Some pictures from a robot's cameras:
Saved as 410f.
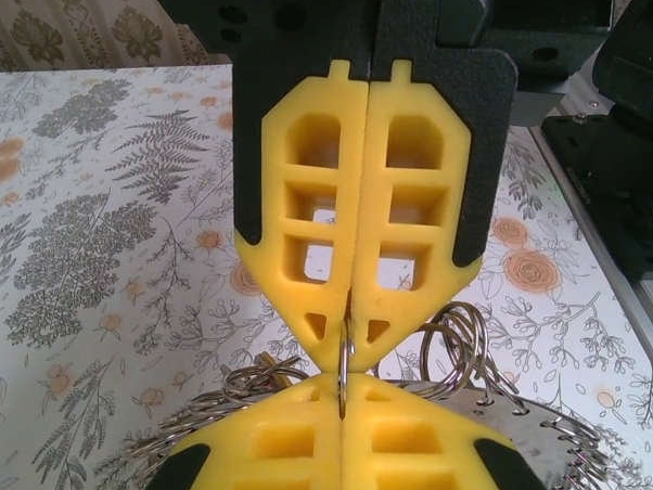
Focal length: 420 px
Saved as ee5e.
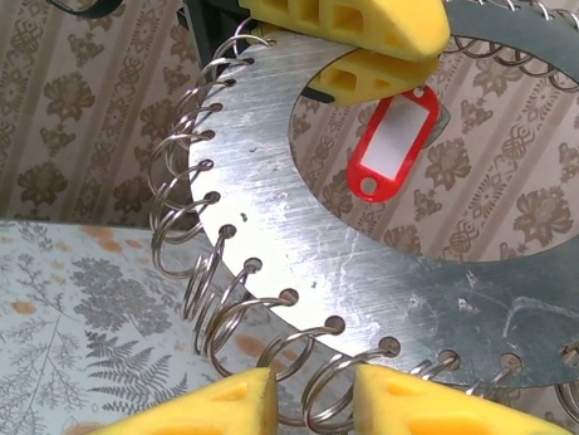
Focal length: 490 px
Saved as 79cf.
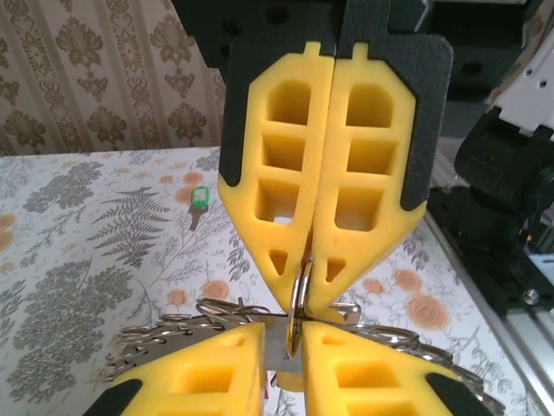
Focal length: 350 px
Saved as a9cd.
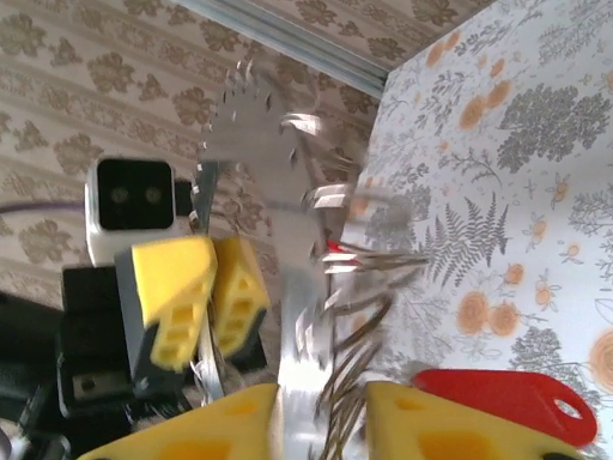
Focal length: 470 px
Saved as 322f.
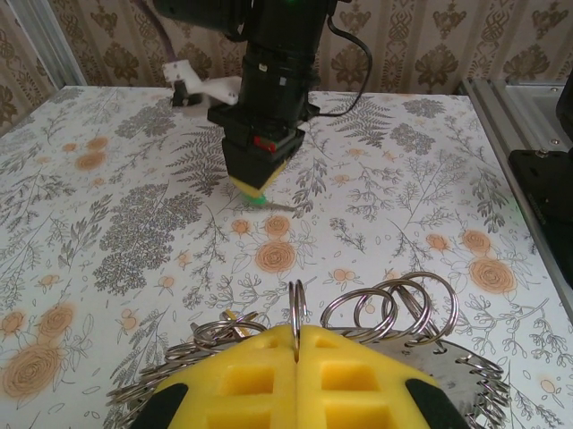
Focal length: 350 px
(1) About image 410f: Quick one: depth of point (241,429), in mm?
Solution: Approx. 69 millimeters.
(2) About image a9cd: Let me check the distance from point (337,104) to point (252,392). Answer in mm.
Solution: Approx. 839 millimeters.
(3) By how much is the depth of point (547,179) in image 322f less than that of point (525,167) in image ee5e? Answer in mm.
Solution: 191 millimeters.
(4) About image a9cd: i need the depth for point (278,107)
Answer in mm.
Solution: Approx. 115 millimeters.
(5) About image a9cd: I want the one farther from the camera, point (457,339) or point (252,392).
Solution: Point (457,339).
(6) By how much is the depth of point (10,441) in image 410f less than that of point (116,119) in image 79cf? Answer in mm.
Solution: 369 millimeters.
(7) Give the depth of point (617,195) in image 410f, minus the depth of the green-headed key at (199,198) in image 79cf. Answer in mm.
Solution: -144 millimeters.
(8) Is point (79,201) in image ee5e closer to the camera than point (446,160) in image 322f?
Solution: No.
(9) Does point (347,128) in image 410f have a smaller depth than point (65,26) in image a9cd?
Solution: Yes.
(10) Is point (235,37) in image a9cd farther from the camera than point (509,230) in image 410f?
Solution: Yes.
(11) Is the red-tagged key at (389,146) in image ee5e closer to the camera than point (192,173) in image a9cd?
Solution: Yes.
